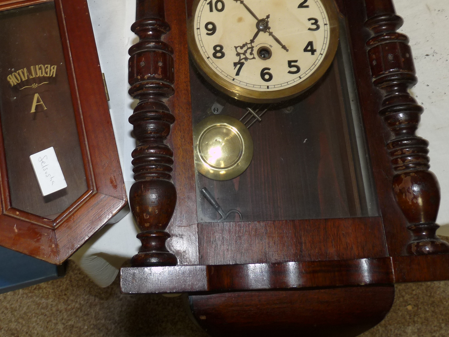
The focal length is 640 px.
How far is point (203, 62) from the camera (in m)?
0.740
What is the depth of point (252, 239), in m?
0.687
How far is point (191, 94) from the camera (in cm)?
73.0
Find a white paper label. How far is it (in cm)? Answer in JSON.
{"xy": [48, 171], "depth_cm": 79.1}
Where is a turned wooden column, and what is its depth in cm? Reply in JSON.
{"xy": [150, 100], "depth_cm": 70.0}
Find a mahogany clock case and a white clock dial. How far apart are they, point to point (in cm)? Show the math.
Mahogany clock case: pixel (27, 54), depth ≈ 83.5 cm
White clock dial: pixel (263, 29), depth ≈ 75.5 cm
Difference in the image plane ≈ 29.7 cm
Depth difference = 83.5 - 75.5 = 8.0 cm
Total distance = √(difference in the image plane² + depth difference²) = √(29.7² + 8.0²) = 30.8 cm
